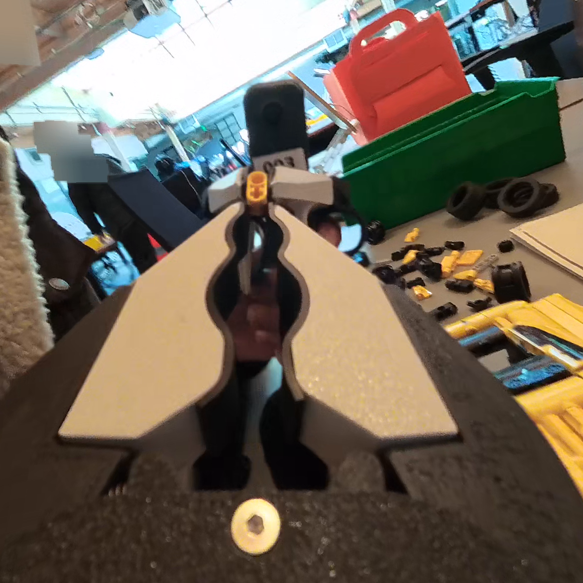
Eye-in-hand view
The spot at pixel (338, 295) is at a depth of 9.4 cm.
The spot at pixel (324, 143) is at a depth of 278.5 cm.
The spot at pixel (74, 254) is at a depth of 35.1 cm.
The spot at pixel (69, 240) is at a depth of 35.6 cm.
